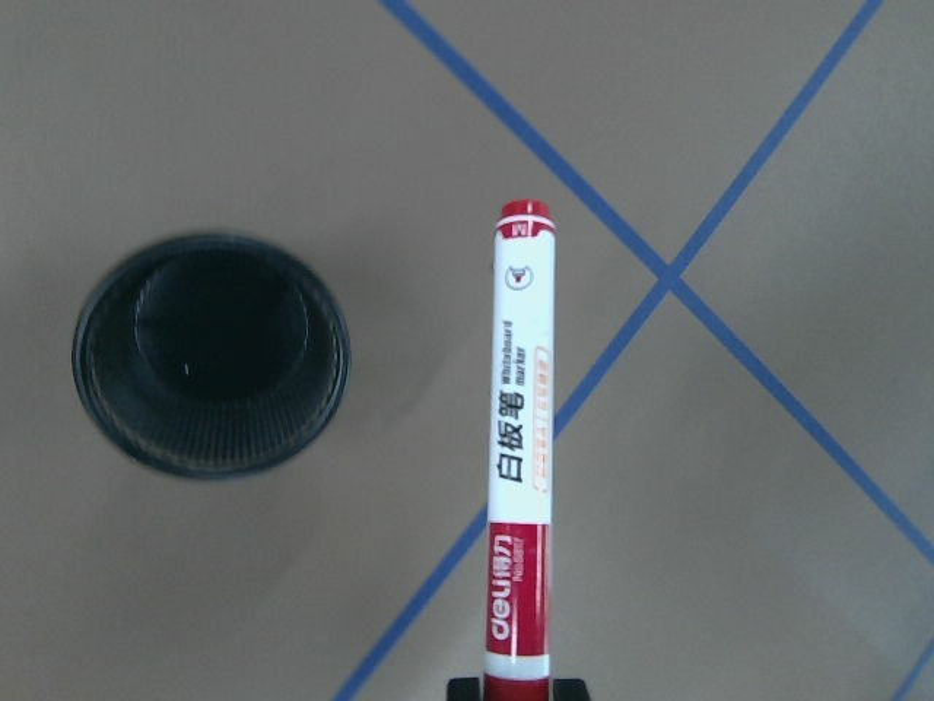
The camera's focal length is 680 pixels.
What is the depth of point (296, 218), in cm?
33.9
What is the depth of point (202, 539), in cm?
35.4
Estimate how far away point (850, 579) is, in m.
0.512
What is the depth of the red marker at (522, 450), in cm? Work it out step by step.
Real size ≈ 1.4 cm
Opposite edges: (490, 450), (550, 451)
Size in the image = √((550 − 490)² + (451 − 450)²) = 60 px
Depth = focal length × real size ÷ size in the image = 680 × 1.4 ÷ 60 = 15.9 cm
